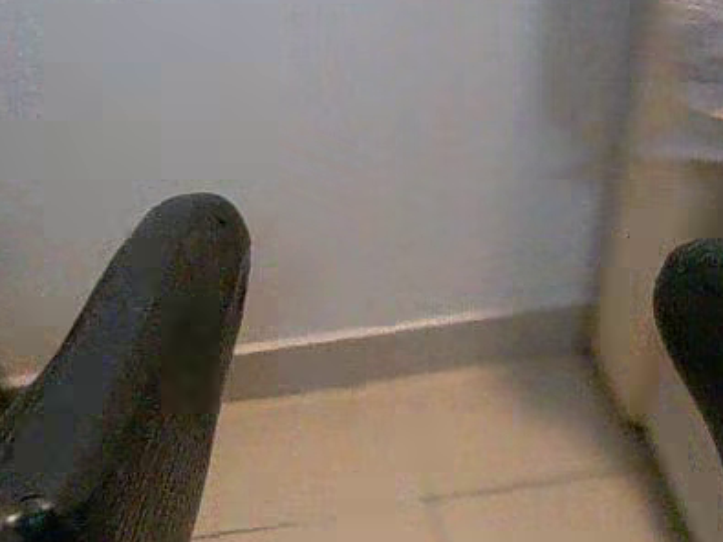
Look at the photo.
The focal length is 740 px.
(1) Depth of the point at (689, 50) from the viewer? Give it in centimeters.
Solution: 45.5 cm
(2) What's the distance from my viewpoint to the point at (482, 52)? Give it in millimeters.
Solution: 638 mm
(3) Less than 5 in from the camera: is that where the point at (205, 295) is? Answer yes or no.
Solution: yes
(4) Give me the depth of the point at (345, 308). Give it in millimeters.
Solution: 871 mm
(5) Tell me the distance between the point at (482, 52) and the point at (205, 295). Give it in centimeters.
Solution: 60.1 cm
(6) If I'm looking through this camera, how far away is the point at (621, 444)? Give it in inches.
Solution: 33.1 in
